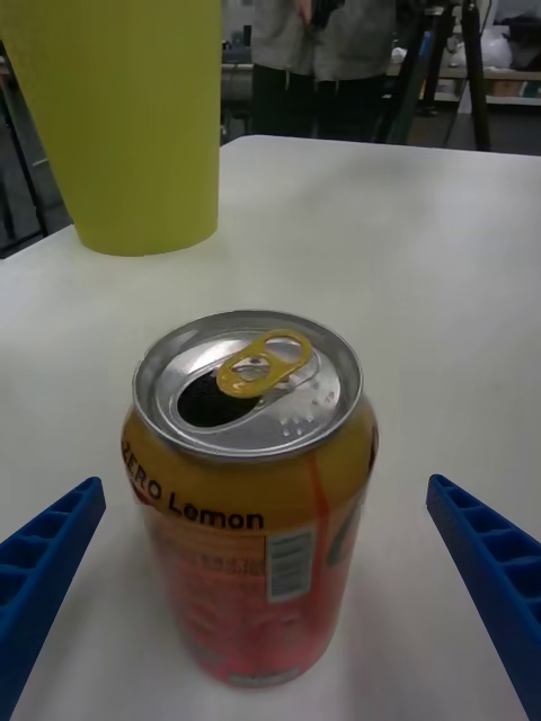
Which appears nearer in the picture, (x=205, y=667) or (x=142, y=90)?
(x=205, y=667)

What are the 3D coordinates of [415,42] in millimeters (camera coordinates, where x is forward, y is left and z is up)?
(1168, -390, 855)

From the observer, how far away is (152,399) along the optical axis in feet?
0.350

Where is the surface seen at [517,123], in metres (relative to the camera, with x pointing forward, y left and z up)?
(4.779, -2.714, 2.613)

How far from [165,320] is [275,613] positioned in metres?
0.281

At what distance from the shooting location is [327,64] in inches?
49.28

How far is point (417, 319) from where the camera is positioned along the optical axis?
1.201ft

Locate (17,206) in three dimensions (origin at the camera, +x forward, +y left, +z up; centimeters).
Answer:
(250.6, 143.4, 89.2)

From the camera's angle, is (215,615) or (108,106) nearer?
(215,615)

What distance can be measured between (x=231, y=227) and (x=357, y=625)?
45.0 cm

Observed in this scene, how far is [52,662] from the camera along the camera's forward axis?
17.2 centimetres

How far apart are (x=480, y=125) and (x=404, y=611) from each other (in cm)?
154.6

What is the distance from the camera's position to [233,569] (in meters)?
0.106

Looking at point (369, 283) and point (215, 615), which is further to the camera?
point (369, 283)

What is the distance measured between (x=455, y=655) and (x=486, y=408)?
15.4 centimetres

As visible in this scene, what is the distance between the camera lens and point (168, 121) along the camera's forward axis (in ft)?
1.285

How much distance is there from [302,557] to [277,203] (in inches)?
21.93

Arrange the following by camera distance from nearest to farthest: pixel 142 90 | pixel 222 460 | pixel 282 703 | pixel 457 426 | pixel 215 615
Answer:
1. pixel 222 460
2. pixel 215 615
3. pixel 282 703
4. pixel 457 426
5. pixel 142 90

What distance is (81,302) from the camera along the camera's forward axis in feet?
1.283

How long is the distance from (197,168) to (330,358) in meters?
0.391

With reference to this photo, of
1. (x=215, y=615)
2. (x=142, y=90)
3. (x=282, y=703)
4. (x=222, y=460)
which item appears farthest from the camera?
(x=142, y=90)

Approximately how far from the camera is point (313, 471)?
0.099m

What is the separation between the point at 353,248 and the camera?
0.478m
